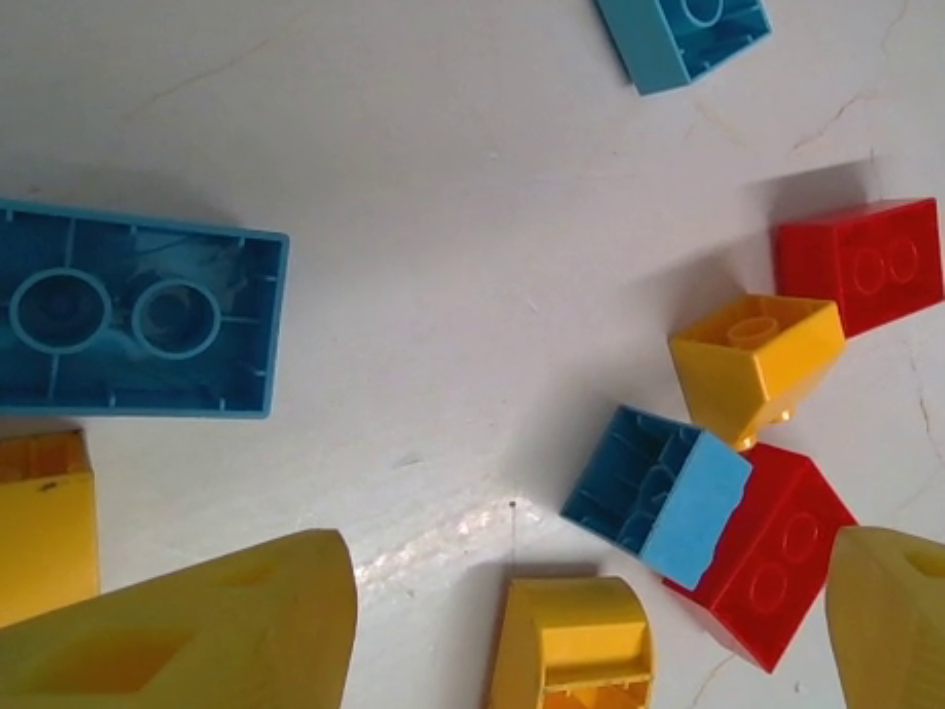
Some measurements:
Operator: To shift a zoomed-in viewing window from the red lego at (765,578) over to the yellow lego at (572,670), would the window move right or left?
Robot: Left.
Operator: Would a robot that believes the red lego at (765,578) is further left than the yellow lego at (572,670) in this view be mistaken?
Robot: Yes.
